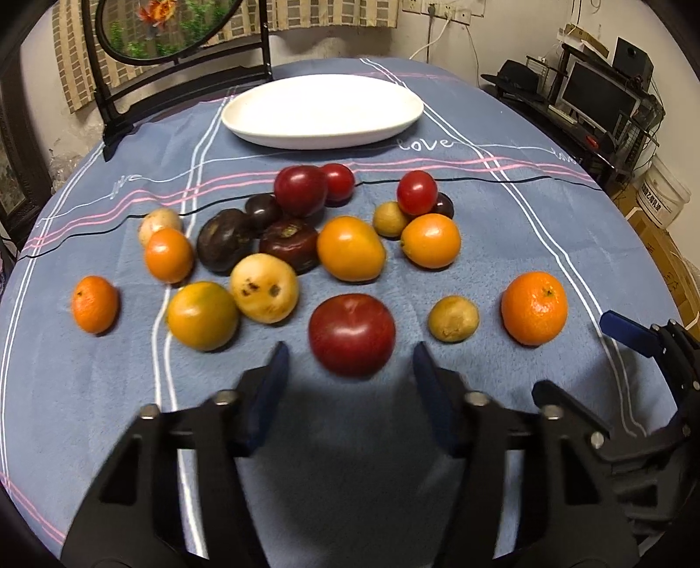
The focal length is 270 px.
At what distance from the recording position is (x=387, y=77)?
1.299 ft

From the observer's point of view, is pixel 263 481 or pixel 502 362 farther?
pixel 502 362

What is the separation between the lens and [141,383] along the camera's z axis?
0.121 meters

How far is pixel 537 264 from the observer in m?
0.177

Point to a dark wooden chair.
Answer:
(110, 101)

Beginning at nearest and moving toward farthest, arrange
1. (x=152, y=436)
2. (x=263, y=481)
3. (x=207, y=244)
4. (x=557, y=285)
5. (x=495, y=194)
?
(x=152, y=436) → (x=263, y=481) → (x=557, y=285) → (x=207, y=244) → (x=495, y=194)

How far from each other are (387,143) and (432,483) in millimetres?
297

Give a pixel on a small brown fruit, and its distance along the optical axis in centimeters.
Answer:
[453, 318], 13.2 centimeters

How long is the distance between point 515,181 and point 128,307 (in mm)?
372

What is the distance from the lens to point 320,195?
6.91 inches

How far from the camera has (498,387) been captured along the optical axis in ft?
0.417

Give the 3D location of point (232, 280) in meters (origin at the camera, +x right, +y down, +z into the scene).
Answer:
(-0.062, 0.002, 0.134)

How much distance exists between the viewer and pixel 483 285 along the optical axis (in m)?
0.168

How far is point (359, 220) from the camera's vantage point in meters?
0.155

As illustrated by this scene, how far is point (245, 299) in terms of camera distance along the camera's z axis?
131 millimetres

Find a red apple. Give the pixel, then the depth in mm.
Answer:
(352, 334), 111 mm

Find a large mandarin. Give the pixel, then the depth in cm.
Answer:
(535,308), 12.3 cm

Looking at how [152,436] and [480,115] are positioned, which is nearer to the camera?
[152,436]

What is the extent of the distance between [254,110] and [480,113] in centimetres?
33.8

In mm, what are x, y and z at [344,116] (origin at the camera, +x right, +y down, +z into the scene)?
(-7, -209, 304)

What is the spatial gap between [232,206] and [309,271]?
9.9 centimetres

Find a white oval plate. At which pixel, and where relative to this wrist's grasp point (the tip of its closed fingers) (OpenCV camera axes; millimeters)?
(324, 109), offset (-35, -265, 187)
